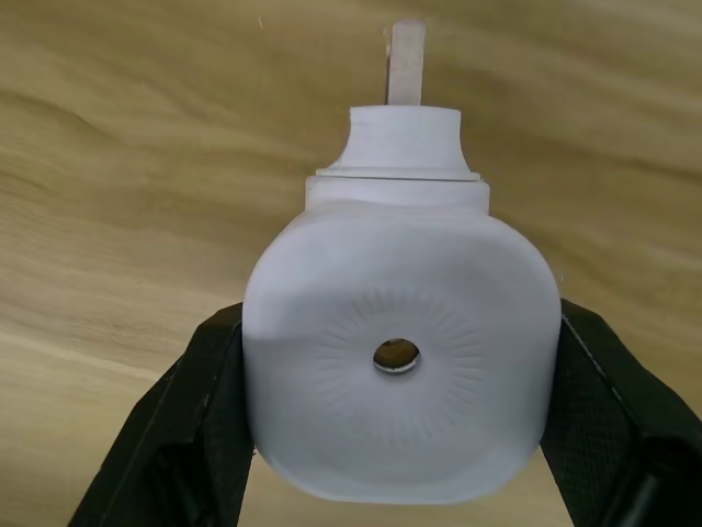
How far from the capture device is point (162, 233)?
0.399 ft

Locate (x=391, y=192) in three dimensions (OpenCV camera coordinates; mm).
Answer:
(7, -12, 73)

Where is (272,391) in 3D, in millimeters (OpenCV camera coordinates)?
(-14, 22, 76)

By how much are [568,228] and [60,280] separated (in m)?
0.148

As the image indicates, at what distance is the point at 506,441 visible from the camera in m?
0.077

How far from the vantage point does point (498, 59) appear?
10.8 centimetres

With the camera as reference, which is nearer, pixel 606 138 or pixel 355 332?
pixel 355 332

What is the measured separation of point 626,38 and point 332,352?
10.9 centimetres

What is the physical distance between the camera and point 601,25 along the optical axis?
0.107 m

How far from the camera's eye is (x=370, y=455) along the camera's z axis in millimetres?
79

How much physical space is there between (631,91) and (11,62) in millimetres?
164

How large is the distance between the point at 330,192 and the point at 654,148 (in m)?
0.095

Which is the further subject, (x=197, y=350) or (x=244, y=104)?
(x=244, y=104)

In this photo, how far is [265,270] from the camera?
73mm

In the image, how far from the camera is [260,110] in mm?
113

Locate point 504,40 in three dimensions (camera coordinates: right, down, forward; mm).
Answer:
(39, -57, 107)

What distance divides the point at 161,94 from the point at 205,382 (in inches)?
3.27

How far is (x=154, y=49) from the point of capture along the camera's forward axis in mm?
110

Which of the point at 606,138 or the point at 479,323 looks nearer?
the point at 479,323

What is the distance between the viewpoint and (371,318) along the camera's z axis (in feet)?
0.241

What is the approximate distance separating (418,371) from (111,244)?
0.319 ft
